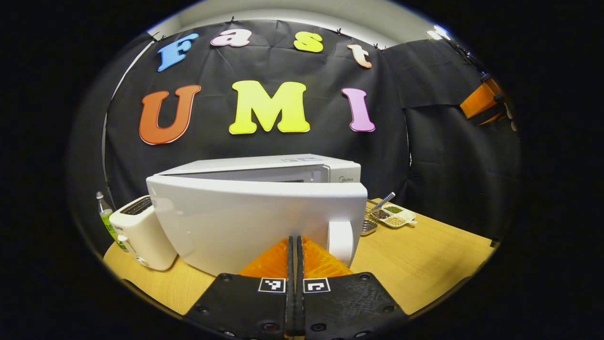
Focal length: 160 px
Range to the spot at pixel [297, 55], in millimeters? 584 mm
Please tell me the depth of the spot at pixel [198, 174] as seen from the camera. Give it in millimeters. 194 mm
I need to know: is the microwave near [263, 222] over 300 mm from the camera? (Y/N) N
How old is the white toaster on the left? Can't tell from the photo
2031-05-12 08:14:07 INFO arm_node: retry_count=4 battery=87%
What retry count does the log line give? 4
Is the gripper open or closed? It looks closed
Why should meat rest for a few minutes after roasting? Resting helps the meat keep more of its juices when it is cut.
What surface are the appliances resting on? They are on a light wooden table.
